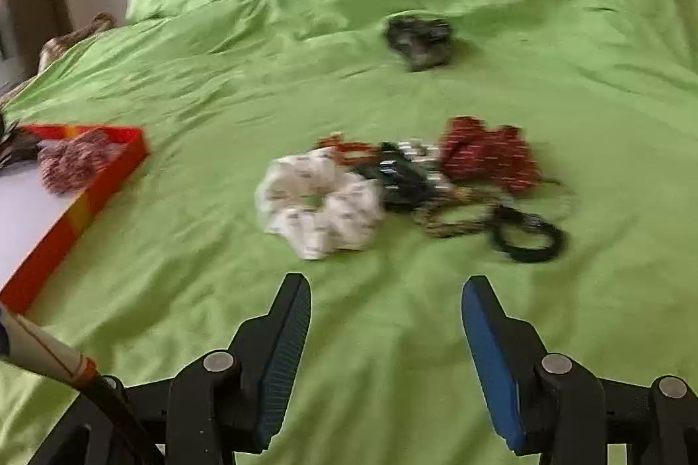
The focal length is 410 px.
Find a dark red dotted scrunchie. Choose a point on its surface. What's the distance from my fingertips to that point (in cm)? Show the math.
Where the fingertips would meet: pixel (388, 290), depth ≈ 12.9 cm
Dark red dotted scrunchie: pixel (474, 150), depth ≈ 32.0 cm
Ahead = object depth − fingertip depth = 32.0 − 12.9 = 19.1 cm
Right of the fingertips ≈ 7.0 cm
Down from the fingertips ≈ -5.9 cm
Total distance = √(ahead² + right² + down²) = √(19.1² + 7.0² + (-5.9)²) = 21.2 cm
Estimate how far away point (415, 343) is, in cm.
20.8
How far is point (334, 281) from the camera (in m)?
0.250
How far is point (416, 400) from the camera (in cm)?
18.1
